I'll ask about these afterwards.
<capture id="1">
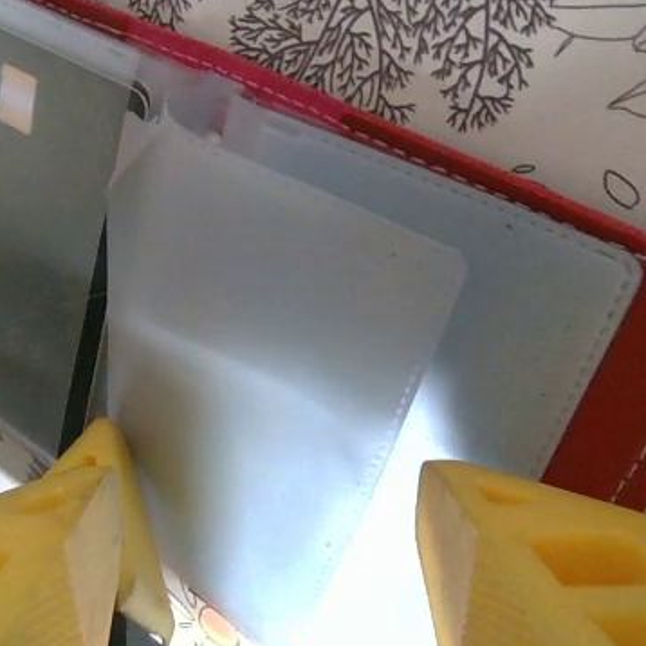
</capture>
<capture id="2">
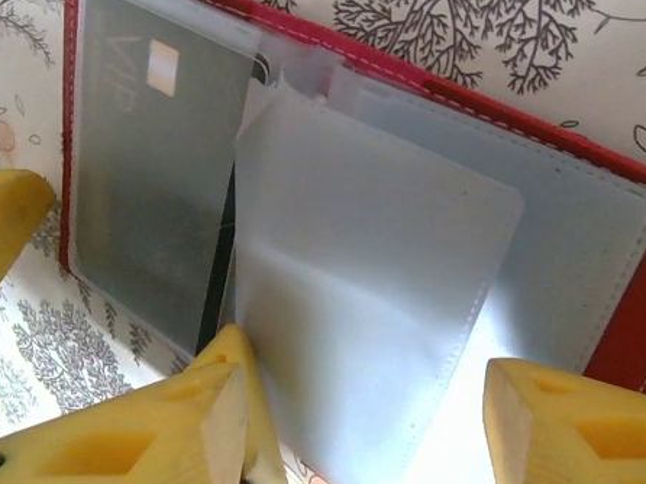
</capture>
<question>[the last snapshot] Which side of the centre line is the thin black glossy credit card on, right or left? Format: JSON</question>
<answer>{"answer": "left"}</answer>
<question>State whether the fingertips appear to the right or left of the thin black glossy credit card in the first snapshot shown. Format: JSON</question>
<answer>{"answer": "right"}</answer>
